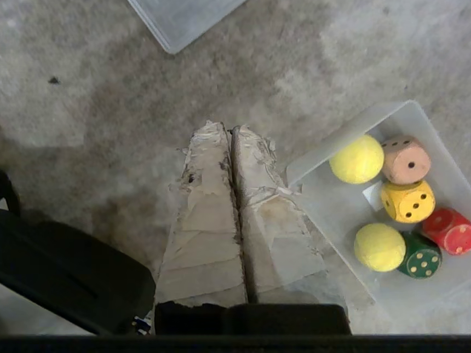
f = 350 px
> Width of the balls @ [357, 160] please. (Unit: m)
0.062
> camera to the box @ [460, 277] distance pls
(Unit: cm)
46.0
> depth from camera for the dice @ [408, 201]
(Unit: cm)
44.2
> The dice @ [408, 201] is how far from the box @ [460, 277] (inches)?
5.2
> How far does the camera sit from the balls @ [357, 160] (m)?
0.424
